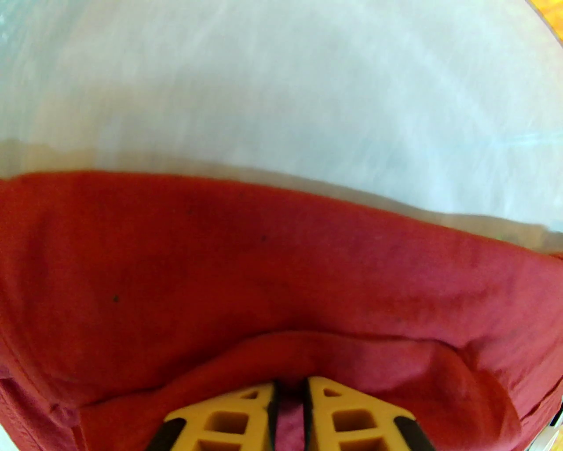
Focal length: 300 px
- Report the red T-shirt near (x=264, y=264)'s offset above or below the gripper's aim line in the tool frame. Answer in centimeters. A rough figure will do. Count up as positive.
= 4
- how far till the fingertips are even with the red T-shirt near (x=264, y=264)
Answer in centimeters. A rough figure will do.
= 1
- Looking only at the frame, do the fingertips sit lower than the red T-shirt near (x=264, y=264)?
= yes
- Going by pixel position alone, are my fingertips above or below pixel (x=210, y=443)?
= above
